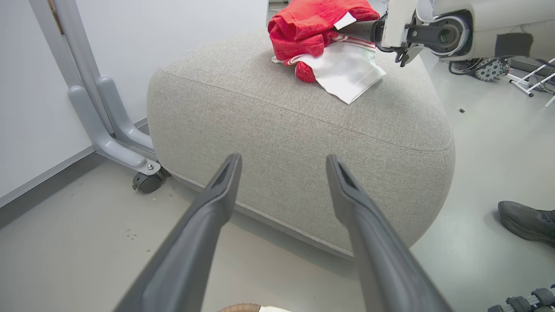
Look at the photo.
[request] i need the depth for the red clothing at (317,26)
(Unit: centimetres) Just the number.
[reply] 29.2
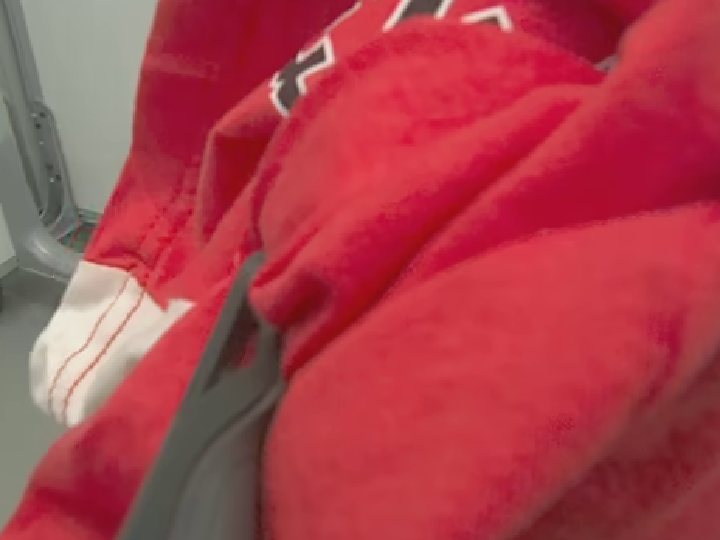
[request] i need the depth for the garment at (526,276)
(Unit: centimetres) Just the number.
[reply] 7.5
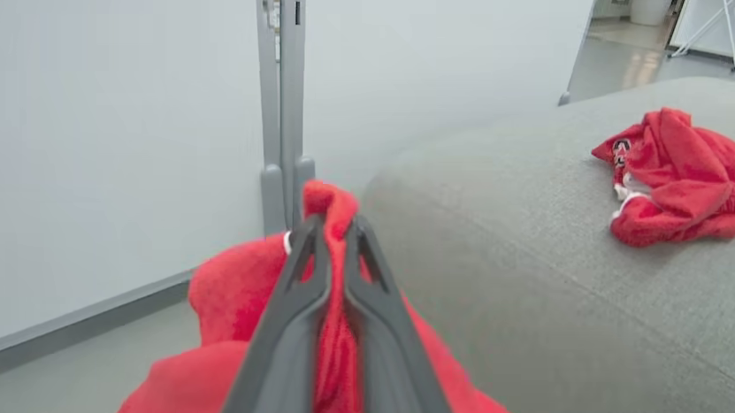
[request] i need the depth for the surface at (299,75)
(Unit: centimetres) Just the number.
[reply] 70.6
